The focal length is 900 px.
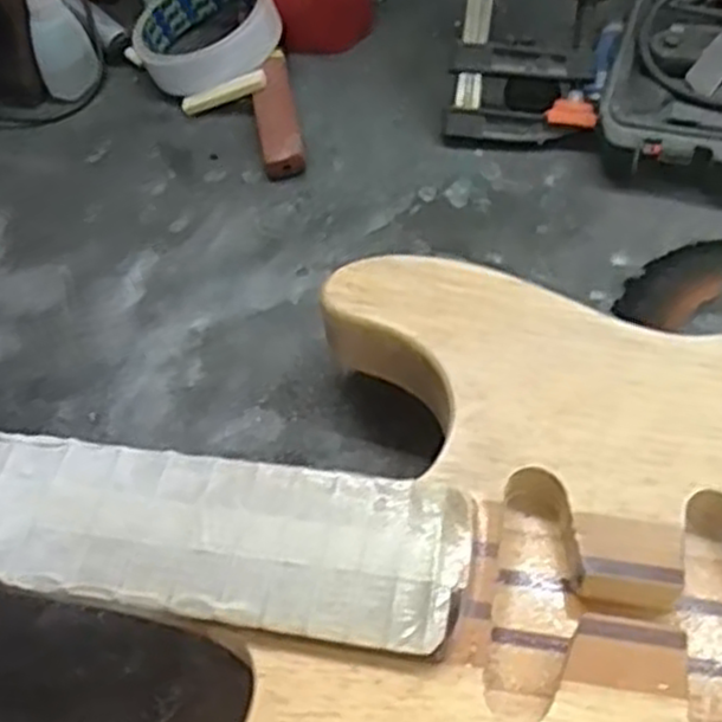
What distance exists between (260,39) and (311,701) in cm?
38.5

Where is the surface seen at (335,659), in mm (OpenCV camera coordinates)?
(-7, 92, 277)

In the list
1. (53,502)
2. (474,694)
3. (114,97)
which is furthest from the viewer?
(114,97)

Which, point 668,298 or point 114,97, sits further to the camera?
point 114,97

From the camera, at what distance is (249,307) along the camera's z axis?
1.452ft

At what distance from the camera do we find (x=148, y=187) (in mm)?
496

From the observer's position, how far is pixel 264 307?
1.452 ft

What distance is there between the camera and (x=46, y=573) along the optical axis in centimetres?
29.2

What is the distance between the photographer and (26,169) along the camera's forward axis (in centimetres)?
52.0

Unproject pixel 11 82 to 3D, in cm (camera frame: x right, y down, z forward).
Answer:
(-20.2, -16.2, 53.2)

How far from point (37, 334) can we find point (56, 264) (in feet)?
0.14

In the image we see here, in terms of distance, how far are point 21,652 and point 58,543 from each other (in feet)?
0.24

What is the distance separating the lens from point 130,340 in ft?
1.43

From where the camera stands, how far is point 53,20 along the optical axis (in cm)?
52.7

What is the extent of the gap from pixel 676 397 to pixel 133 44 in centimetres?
40.2

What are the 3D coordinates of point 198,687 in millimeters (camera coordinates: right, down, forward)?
(-59, 119, 331)

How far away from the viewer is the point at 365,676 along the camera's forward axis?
10.77 inches

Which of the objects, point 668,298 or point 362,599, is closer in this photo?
point 362,599

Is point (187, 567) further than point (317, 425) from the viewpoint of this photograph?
No

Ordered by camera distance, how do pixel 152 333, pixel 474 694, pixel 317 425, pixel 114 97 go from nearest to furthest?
pixel 474 694
pixel 317 425
pixel 152 333
pixel 114 97

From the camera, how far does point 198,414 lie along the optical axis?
40.6cm

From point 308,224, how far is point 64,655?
0.783 ft

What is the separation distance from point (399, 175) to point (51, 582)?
0.28 m
